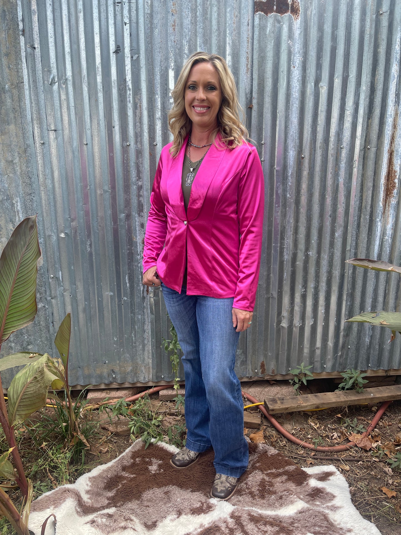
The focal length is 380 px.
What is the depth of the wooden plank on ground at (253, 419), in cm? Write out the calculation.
Endpoints: (252, 412), (252, 428)
Real span: about 11.6 cm
Apparent span = 428 - 412 = 16 px
Depth = focal length * real span / apparent span = 380 * 11.6 / 16 = 275.5 cm
